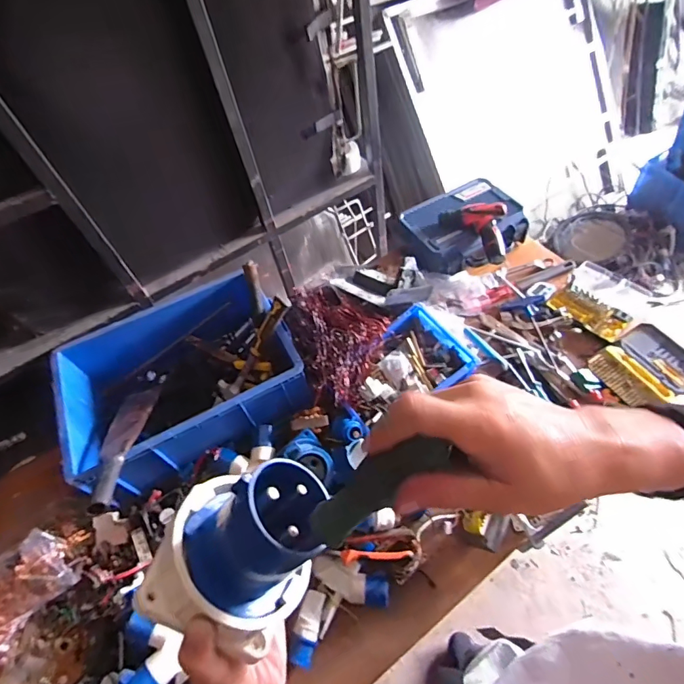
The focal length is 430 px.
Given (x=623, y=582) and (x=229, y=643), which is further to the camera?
(x=623, y=582)

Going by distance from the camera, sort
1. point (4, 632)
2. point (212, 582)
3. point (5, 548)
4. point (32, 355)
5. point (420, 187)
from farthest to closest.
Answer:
point (420, 187) → point (32, 355) → point (5, 548) → point (4, 632) → point (212, 582)

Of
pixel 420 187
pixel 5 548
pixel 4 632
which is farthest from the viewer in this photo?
pixel 420 187

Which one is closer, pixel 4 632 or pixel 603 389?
pixel 4 632

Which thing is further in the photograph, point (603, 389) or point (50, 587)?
point (603, 389)

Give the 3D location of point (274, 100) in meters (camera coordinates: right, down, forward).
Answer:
(-0.153, -0.558, 0.988)

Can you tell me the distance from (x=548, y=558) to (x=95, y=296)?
1.60 metres

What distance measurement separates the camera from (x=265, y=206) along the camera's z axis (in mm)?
1130

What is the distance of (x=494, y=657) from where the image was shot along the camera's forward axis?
57.2 cm

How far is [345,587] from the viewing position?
0.81 m

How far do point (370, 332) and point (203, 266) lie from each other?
0.48 meters

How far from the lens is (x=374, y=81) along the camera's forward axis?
105.8 centimetres

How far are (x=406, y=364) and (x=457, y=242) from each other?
16.58 inches

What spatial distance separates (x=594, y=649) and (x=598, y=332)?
2.863ft

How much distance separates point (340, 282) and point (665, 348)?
33.19 inches

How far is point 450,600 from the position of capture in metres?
0.84

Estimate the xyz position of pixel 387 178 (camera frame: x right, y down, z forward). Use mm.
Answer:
(245, -870, 2254)

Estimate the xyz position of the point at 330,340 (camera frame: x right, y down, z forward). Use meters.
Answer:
(-0.021, -0.005, 0.941)

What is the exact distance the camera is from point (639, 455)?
9.31 inches

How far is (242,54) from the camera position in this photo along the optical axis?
2.862 feet

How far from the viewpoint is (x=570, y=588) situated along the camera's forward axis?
56.07 inches

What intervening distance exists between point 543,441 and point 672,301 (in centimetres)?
254.9

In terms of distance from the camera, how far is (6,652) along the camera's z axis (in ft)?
2.73
